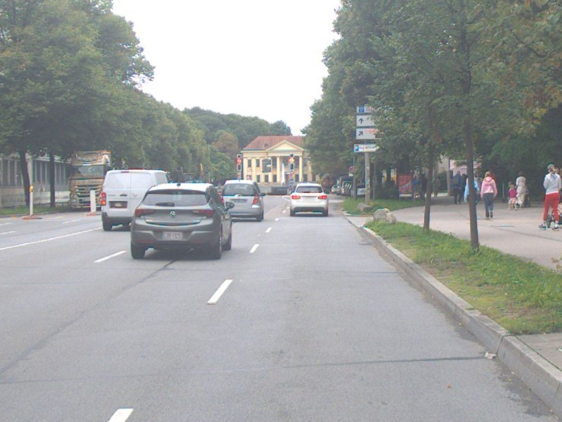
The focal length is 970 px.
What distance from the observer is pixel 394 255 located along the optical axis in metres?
19.3

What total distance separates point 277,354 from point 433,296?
4.57 m

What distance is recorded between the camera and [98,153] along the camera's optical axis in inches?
2554

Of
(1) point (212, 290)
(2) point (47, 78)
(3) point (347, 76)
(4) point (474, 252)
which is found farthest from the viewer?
(2) point (47, 78)

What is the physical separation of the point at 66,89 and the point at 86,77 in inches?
64.5

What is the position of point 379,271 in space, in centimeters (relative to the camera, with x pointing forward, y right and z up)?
(1621, 166, -96)

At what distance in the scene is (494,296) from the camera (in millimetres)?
11261

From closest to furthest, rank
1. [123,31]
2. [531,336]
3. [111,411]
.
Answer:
1. [111,411]
2. [531,336]
3. [123,31]

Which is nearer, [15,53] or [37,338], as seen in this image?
[37,338]

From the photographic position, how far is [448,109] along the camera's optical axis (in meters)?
16.0

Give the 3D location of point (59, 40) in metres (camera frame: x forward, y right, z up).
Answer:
(62.73, -14.16, 10.42)

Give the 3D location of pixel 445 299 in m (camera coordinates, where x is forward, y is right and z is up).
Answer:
(12.28, 2.10, -1.07)

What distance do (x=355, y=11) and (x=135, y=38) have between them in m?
27.2

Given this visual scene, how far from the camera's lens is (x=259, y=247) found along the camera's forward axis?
21.5m

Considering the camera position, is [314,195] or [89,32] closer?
[314,195]

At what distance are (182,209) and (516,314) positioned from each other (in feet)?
32.5

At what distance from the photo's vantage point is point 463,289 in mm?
12082

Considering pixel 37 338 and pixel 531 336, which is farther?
pixel 37 338

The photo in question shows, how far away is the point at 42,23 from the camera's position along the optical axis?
69516mm

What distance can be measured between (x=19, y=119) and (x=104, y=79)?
15200mm

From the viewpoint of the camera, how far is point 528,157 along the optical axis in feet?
160

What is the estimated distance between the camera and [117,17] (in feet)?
248

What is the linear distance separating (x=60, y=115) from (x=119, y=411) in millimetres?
60687
